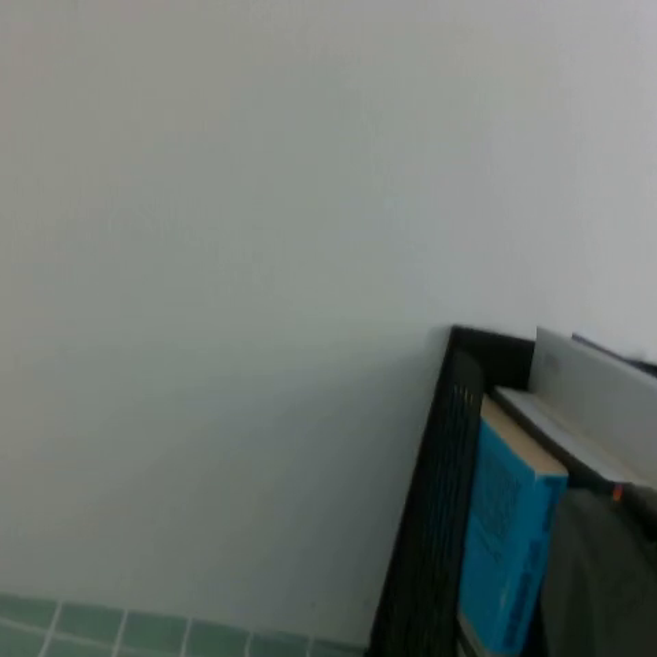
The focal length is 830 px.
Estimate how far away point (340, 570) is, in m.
0.66
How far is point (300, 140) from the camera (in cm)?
57.0
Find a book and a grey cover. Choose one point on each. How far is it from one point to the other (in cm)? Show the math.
Book: pixel (643, 420), depth: about 46.5 cm
Grey cover: pixel (613, 601), depth: about 8.4 cm
Difference across the image: about 16.1 cm
Depth difference = 46.5 - 8.4 = 38.1 cm
Distance = sqrt(difference across the image^2 + depth difference^2) = sqrt(16.1^2 + 38.1^2) = 41.4 cm
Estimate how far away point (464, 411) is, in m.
0.59
